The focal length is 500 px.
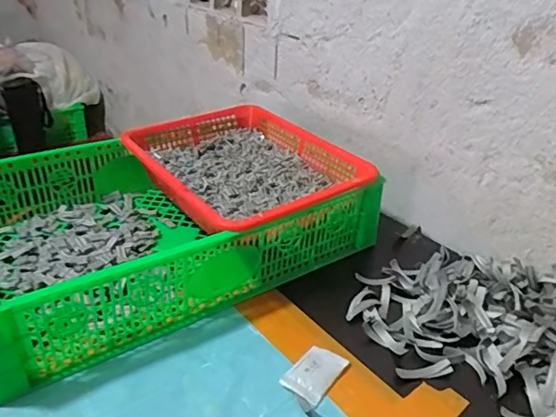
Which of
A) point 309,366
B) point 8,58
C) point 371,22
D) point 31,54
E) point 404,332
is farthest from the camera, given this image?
point 31,54

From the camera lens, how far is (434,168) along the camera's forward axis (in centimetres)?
66.8

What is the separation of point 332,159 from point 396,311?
0.228m

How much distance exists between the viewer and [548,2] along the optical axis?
502 millimetres

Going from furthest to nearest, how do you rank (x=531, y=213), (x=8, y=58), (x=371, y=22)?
(x=8, y=58), (x=371, y=22), (x=531, y=213)

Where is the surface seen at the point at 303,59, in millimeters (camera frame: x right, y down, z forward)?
(40, -236, 797)

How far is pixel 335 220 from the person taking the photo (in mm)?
616

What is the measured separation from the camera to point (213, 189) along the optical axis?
686mm

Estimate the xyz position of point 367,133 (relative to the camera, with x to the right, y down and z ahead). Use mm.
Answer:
(133, -112, 746)

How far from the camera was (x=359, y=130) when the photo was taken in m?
0.759

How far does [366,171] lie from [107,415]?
1.226 feet

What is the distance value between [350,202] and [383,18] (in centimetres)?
25.5

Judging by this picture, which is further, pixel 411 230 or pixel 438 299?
pixel 411 230

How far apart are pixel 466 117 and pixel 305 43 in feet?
0.974

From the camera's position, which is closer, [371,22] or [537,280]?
[537,280]

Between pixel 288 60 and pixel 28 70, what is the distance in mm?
818

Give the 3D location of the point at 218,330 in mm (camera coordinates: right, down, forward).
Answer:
(-61, 127, 523)

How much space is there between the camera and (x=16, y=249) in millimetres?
583

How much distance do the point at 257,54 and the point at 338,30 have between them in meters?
0.202

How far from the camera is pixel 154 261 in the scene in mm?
461

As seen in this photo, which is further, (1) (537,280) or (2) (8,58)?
(2) (8,58)

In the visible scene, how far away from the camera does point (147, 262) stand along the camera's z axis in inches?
17.96

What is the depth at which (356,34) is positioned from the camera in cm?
71.4
